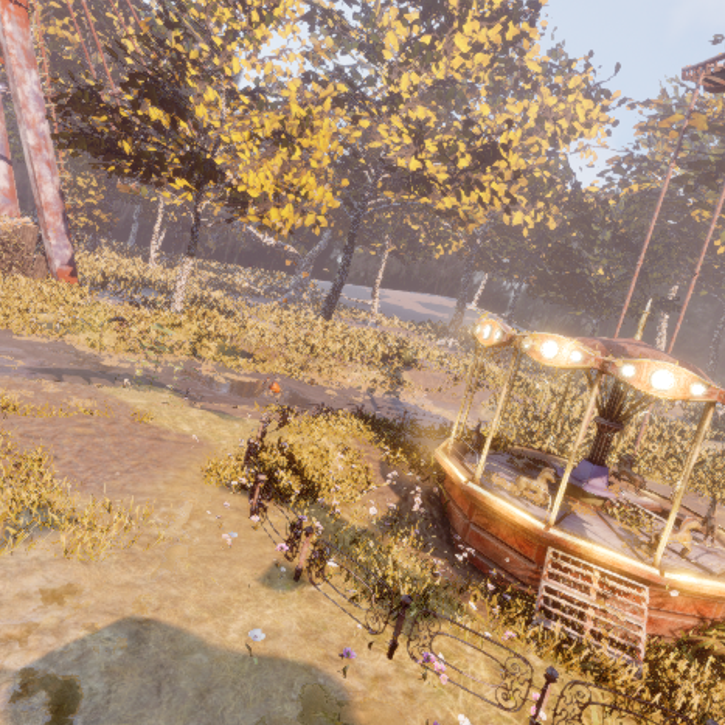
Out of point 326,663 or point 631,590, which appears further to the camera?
point 631,590

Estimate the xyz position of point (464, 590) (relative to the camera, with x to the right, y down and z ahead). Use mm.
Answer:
(1995, 4501, 10108)

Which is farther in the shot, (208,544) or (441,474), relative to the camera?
(441,474)

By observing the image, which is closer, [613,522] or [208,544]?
[208,544]

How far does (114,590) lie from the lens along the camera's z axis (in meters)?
7.10

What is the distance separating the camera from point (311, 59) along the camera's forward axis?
4028 centimetres

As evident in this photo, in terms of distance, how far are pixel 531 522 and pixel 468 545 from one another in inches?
84.2

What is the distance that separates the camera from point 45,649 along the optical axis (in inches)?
230

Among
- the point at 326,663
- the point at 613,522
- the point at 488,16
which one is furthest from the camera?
the point at 488,16

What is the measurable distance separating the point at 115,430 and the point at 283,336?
847 inches

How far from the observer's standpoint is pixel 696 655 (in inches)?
399

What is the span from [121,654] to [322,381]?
22.6 m

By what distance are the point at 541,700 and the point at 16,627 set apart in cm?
665

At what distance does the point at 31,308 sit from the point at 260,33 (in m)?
18.2

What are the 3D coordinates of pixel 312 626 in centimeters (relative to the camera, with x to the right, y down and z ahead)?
(-77, 395, 757)

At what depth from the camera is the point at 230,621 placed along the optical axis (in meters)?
7.19

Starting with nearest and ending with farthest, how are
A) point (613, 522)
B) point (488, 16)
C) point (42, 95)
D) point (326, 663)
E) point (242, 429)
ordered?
point (326, 663), point (613, 522), point (242, 429), point (42, 95), point (488, 16)

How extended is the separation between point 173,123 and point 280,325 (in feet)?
62.9

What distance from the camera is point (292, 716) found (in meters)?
6.02

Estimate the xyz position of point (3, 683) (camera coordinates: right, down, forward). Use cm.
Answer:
(-389, 346, 529)

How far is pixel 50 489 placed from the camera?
904 cm

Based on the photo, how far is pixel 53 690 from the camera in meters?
5.41

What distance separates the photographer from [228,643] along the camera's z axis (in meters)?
6.78
